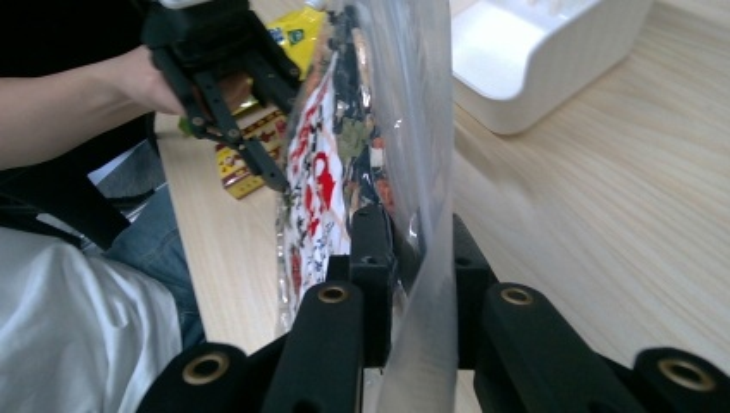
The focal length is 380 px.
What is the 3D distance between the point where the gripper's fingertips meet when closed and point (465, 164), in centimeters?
19.4

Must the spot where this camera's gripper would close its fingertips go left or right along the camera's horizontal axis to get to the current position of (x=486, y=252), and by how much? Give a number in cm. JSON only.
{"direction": "right", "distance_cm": 7.3}

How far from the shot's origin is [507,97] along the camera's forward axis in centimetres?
24.0

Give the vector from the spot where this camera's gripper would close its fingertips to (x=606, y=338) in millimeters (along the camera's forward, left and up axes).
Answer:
(92, -124, -66)

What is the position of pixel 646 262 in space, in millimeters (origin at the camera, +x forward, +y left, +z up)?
(216, -164, -33)

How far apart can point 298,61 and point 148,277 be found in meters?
0.32

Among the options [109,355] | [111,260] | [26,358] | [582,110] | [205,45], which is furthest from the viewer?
[111,260]

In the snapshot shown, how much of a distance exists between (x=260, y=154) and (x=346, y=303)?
0.19 metres

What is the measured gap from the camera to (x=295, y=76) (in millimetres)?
265

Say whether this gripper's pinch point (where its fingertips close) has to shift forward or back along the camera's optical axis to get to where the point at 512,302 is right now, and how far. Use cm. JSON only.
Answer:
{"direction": "back", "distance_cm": 4.4}

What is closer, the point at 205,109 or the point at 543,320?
the point at 543,320

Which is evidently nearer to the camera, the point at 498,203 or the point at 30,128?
the point at 498,203

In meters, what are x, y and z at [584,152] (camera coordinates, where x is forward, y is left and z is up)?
(0.262, -0.155, 0.038)

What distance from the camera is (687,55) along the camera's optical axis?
27.3 cm

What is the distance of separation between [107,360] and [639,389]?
0.44 m

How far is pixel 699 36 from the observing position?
27.7 cm

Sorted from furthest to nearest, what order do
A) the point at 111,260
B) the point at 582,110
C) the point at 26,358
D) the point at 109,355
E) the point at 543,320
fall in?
1. the point at 111,260
2. the point at 109,355
3. the point at 26,358
4. the point at 582,110
5. the point at 543,320

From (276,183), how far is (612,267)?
208 millimetres

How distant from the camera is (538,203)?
0.835 ft

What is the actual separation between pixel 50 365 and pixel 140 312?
8.5cm

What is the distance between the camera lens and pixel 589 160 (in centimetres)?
25.8

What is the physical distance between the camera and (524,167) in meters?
0.27

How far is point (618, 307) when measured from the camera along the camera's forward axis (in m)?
0.21

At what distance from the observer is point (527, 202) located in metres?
0.26

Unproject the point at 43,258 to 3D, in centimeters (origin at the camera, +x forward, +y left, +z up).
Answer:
(39.1, 33.8, -5.5)

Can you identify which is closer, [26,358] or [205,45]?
[205,45]

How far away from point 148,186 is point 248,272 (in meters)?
1.37
